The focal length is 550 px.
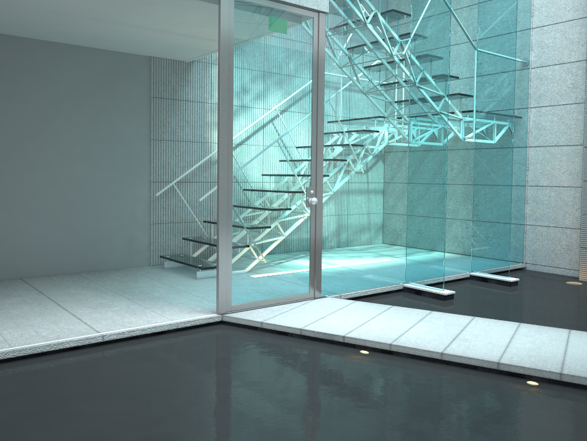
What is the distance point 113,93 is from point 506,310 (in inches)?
148

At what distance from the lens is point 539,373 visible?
8.48 ft

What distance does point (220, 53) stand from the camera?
334 cm

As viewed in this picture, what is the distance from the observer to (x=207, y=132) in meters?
5.54

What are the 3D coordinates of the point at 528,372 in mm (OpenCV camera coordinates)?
(1100, 710, 2608)

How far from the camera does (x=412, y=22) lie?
14.5ft

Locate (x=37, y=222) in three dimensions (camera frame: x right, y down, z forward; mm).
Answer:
(-2178, 21, 4614)

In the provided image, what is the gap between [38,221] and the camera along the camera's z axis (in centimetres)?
462

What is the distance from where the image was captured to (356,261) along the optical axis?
166 inches

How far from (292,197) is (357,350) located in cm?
122

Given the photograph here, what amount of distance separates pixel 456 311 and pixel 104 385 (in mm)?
2468

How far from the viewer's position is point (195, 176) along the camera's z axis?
18.0 ft

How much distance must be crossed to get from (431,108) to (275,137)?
1.41m

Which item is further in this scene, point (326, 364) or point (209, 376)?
point (326, 364)

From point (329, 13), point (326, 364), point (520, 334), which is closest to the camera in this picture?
point (326, 364)

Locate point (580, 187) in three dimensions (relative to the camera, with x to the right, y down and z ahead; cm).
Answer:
(277, -32, 529)

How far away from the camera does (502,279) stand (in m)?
4.87

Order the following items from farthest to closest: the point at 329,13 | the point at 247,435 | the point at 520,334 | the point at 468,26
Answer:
the point at 468,26, the point at 329,13, the point at 520,334, the point at 247,435

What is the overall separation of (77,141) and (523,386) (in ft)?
13.0

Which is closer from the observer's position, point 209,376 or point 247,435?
point 247,435

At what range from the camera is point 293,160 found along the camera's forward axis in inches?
148

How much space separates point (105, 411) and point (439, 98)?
327 cm

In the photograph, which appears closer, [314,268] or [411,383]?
[411,383]
